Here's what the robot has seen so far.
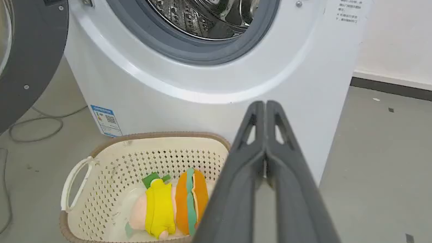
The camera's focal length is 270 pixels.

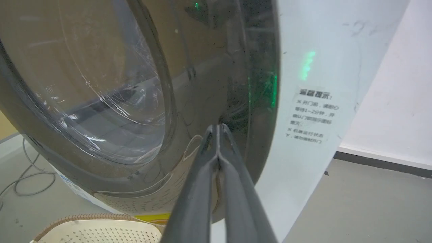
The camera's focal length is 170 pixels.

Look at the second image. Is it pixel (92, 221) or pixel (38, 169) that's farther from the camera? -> pixel (38, 169)
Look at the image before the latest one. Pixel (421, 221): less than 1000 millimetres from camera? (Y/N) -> Y
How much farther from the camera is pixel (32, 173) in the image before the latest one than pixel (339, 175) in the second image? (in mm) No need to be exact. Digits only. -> 116
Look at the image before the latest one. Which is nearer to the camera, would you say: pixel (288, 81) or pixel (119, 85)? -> pixel (288, 81)
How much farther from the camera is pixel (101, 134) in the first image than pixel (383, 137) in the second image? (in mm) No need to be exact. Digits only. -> 263
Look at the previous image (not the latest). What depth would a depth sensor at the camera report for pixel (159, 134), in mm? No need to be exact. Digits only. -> 634
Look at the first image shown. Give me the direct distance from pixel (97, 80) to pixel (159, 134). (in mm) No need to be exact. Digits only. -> 193
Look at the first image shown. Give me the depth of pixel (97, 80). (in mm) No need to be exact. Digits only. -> 661
